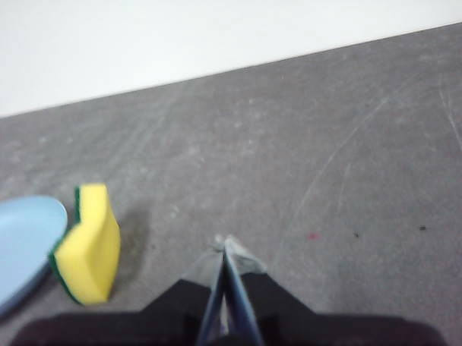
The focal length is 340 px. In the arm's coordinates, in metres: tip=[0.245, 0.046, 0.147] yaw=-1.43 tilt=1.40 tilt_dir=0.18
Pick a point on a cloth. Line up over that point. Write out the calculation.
Cloth: pixel (90, 246)
Going straight down, the gripper lands: below the picture
Gap right in the picture ≈ -0.130 m
Gap up in the picture ≈ 0.115 m
Picture right, in the arm's axes = (cos(yaw), sin(yaw)) = (cos(-1.43), sin(-1.43)) = (0.140, -0.990)
Picture up, in the arm's axes = (-sin(yaw), cos(yaw)) = (0.990, 0.140)
Move = gap right × picture right + gap up × picture up = -0.130 × (0.140, -0.990) + 0.115 × (0.990, 0.140) = (0.096, 0.145) m
Target = tip + move = (0.245, 0.046) + (0.096, 0.145) = (0.341, 0.191) m
Length of the move = √(0.096² + 0.145²) = 0.174 m
Lined up before moving (within 0.02 m)? 0.174 ≥ 0.02, so no
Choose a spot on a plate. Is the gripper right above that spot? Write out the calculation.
Plate: pixel (10, 251)
Going straight down, the gripper lands: below the picture
Gap right in the picture ≈ -0.277 m
Gap up in the picture ≈ 0.193 m
Picture right, in the arm's axes = (cos(yaw), sin(yaw)) = (cos(-1.43), sin(-1.43)) = (0.140, -0.990)
Picture up, in the arm's axes = (-sin(yaw), cos(yaw)) = (0.990, 0.140)
Move = gap right × picture right + gap up × picture up = -0.277 × (0.140, -0.990) + 0.193 × (0.990, 0.140) = (0.152, 0.301) m
Target = tip + move = (0.245, 0.046) + (0.152, 0.301) = (0.397, 0.347) m
Length of the move = √(0.152² + 0.301²) = 0.337 m
Lined up (within 0.02 m)? 0.337 ≥ 0.02, so no
